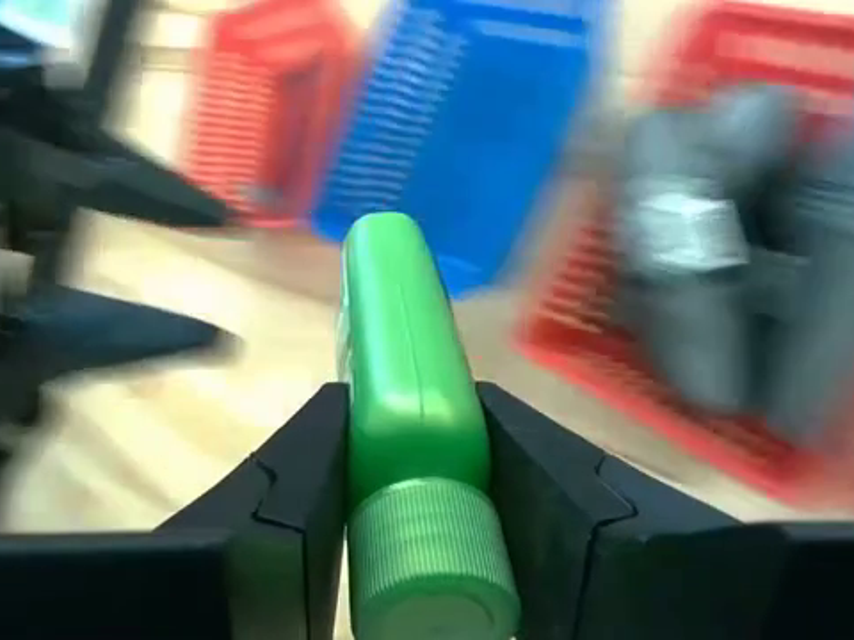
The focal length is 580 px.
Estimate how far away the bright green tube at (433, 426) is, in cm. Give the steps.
Actual size ≈ 2.0 cm
Edges: (349, 431), (484, 423)
Apparent size = √((484 - 349)² + (431 - 423)²) = 135 px
Depth = focal length × actual size / apparent size = 580 × 2.0 / 135 = 8.6 cm
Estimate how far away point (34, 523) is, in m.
0.576
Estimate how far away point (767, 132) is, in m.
0.211
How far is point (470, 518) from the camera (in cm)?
7.5
